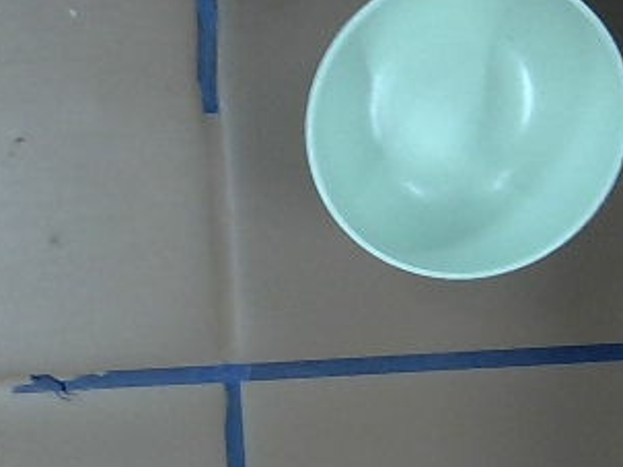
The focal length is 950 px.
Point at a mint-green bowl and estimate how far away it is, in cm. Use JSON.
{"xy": [469, 110], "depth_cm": 44.8}
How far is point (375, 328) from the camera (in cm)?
48.4
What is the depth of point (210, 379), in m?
0.49
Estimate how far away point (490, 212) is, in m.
0.44
